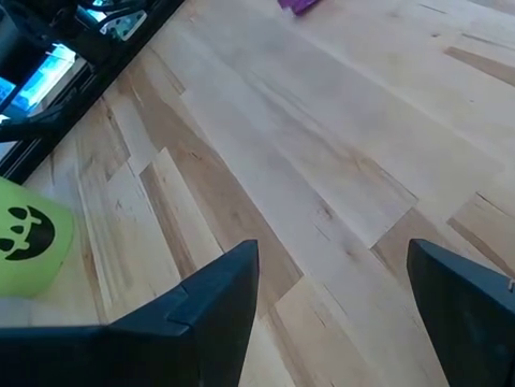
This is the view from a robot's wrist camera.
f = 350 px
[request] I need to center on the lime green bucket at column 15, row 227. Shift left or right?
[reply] left
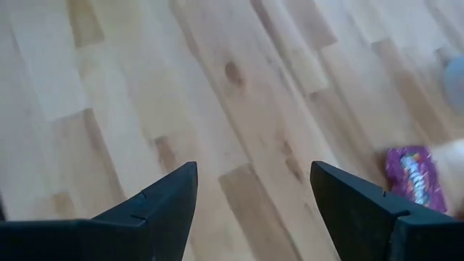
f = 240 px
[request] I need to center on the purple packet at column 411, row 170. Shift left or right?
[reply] right
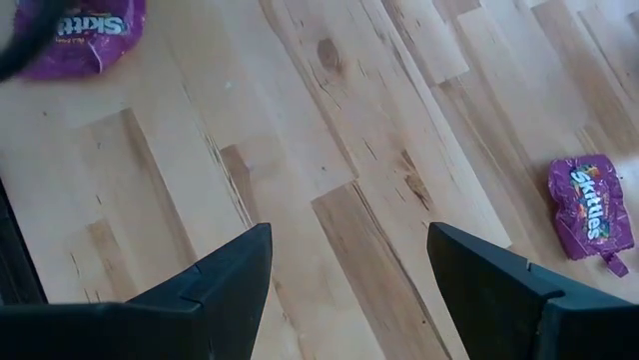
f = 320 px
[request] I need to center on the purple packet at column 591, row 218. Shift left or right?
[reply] right
